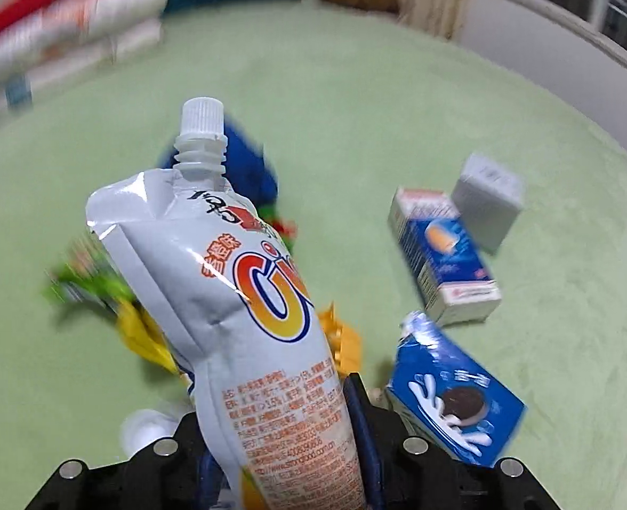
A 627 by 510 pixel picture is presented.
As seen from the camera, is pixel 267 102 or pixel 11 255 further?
pixel 267 102

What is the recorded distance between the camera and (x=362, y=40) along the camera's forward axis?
0.82 meters

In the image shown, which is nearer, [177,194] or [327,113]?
[177,194]

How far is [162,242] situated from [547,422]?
9.93 inches

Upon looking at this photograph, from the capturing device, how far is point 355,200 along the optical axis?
0.30 meters

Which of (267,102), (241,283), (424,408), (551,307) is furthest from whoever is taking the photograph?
(267,102)

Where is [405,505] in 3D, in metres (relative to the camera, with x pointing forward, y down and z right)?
(0.059, 0.058, 0.023)

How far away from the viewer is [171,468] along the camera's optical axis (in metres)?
0.06

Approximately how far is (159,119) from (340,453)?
46.4cm

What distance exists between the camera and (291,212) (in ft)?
0.92

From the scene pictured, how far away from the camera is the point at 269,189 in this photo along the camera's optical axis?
0.26 m

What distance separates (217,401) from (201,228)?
0.146ft

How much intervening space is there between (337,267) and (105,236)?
0.18m

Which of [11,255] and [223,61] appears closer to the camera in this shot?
[11,255]

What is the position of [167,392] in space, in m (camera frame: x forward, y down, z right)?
(0.166, 0.078, -0.085)

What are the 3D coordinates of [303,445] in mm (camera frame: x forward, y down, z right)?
(69, 45, -2)

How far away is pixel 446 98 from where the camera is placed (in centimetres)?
53.7

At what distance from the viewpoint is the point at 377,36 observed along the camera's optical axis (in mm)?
915

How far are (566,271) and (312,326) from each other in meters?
0.32

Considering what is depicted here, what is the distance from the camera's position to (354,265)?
0.24 m

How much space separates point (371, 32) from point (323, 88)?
28.55 inches

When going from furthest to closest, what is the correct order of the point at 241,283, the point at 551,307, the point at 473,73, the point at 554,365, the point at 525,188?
the point at 473,73, the point at 525,188, the point at 551,307, the point at 554,365, the point at 241,283

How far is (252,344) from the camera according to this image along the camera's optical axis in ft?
0.24
